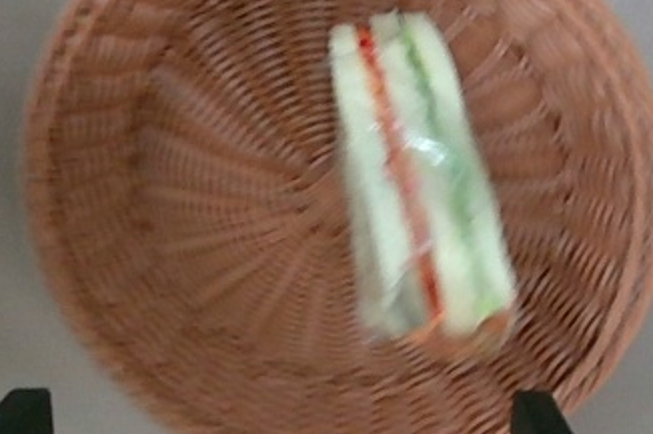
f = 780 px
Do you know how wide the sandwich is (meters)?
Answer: 0.062
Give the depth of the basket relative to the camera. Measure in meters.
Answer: 0.399
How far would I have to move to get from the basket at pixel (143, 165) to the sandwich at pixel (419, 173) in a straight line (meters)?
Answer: 0.164
